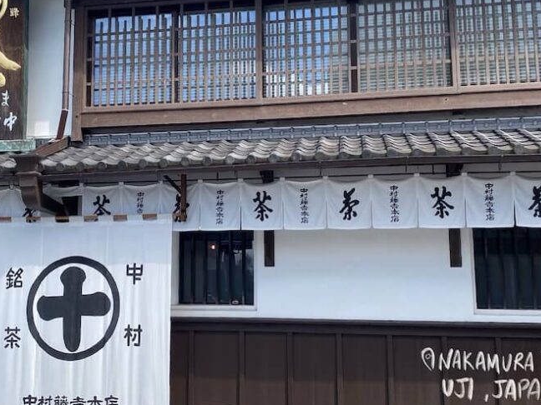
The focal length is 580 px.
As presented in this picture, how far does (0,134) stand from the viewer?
885 cm

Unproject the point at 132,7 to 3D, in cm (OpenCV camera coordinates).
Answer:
(-221, -312, 913)

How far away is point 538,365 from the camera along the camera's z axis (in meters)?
7.72

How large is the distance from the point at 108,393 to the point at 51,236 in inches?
87.7

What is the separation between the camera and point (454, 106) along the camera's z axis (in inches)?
330

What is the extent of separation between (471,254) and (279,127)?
3.22 meters

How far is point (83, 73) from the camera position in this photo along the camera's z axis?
29.4ft

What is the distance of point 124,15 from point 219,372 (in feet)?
18.8

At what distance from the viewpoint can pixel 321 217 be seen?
772 centimetres

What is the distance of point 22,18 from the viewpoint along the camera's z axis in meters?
8.98

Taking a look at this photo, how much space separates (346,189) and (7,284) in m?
4.77

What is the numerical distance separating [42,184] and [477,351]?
614 centimetres

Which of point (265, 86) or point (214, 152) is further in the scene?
point (265, 86)

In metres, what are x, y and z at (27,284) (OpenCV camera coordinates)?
(-3.31, 1.12, 7.76)

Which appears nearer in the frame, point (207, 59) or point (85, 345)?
point (85, 345)

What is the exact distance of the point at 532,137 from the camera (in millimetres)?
7296

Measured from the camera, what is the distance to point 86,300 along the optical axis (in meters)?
7.64

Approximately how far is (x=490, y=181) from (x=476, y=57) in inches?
82.8

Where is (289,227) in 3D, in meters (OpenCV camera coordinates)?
(0.24, 0.33, 7.74)

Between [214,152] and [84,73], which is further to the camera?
[84,73]

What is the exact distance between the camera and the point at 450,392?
7782 millimetres
